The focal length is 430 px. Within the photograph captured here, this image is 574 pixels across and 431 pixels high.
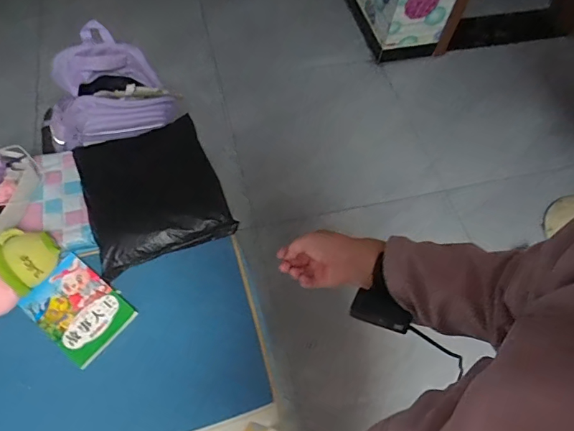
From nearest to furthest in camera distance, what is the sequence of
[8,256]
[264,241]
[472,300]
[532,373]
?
1. [532,373]
2. [472,300]
3. [8,256]
4. [264,241]

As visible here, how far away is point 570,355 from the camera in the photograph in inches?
8.80

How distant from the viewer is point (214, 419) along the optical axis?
3.481 ft

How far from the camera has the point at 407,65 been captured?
2.150 meters

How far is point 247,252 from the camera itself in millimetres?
1670

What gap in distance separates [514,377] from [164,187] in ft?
3.559

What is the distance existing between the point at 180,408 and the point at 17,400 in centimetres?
37.8

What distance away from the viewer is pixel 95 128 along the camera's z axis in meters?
1.201

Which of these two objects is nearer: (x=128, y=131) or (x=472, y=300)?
(x=472, y=300)

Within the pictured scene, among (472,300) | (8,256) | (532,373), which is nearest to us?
(532,373)

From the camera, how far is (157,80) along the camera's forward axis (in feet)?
4.144

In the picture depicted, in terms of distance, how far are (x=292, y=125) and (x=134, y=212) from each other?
113.6 cm

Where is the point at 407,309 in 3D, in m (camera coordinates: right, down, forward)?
(0.139, 0.109, 0.503)

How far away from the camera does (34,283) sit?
1.076m

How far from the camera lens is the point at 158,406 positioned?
1042mm

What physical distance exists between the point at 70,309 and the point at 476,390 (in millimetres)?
1065

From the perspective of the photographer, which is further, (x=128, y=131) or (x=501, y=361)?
(x=128, y=131)

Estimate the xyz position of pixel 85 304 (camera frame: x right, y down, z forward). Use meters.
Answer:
(-0.510, 0.224, 1.095)

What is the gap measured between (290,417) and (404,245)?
1.047 m

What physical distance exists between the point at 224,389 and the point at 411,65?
1761mm

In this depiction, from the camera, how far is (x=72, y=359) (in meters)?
1.047

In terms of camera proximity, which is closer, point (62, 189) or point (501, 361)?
point (501, 361)

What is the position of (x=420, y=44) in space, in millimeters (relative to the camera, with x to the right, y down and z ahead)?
(622, -800, 2029)
